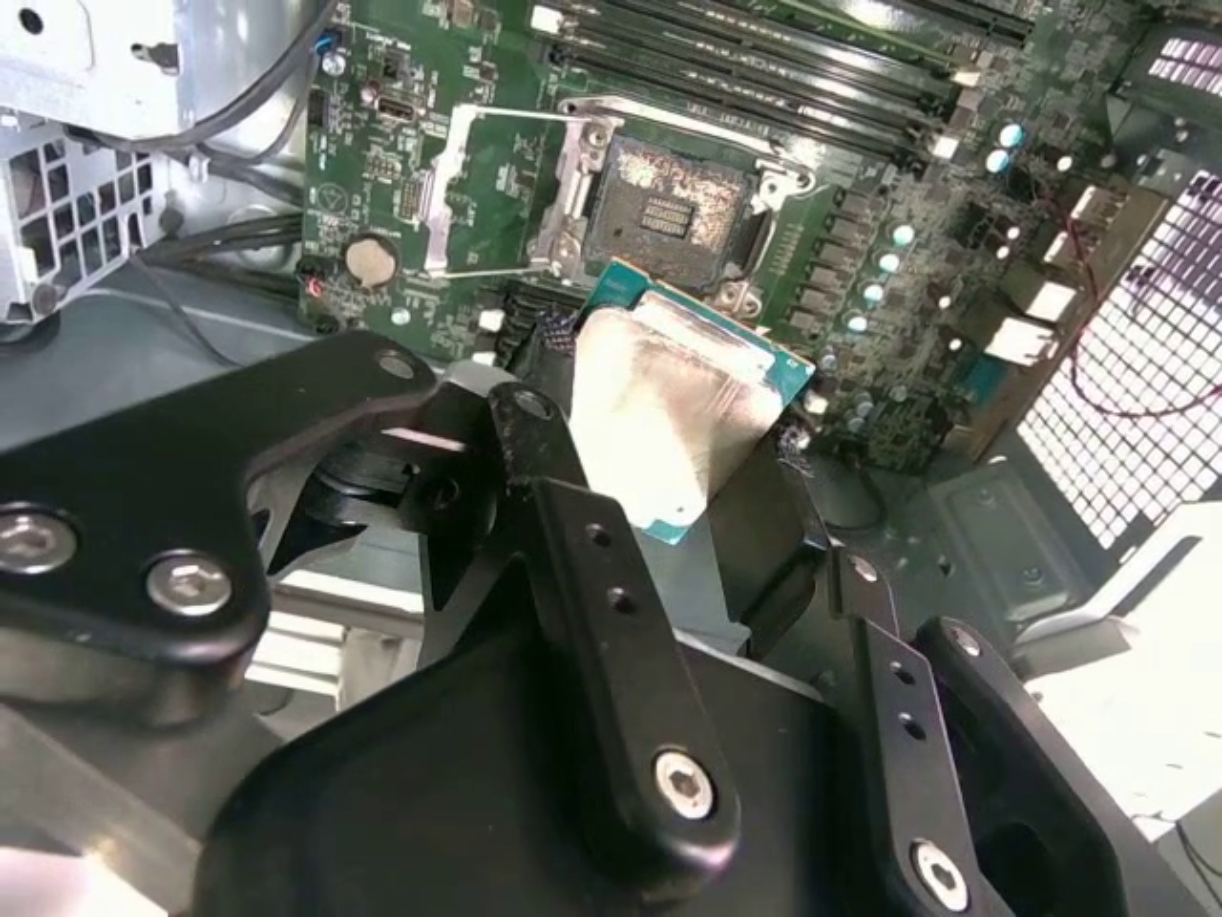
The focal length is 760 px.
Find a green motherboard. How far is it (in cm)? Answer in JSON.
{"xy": [808, 163], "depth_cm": 29.0}
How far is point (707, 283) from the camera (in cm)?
31.7
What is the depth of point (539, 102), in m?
0.28
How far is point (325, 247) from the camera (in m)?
0.32
